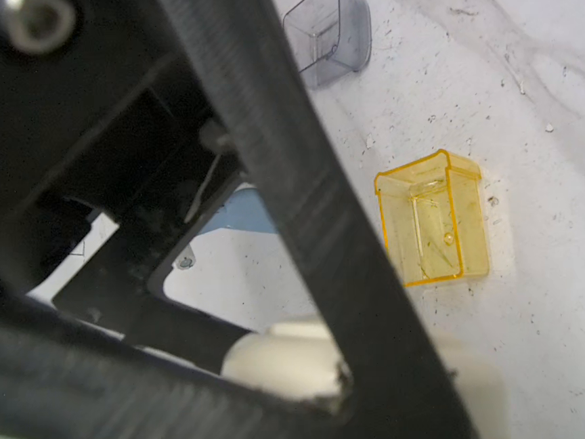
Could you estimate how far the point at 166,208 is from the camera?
0.114m

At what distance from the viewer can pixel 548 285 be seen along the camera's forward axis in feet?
0.642

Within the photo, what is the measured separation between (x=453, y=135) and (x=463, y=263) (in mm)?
66

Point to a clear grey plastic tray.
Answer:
[330,30]

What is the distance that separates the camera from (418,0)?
0.268m

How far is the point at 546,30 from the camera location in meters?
0.208

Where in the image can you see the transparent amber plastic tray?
[435, 218]

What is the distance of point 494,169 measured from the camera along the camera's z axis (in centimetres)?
22.1

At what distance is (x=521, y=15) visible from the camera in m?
0.218

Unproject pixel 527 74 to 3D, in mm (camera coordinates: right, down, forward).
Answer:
(117, -67, 213)

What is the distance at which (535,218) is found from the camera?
203mm

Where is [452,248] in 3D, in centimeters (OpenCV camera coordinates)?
(8.5, 1.4, 23.2)

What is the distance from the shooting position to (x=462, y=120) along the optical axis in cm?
23.7
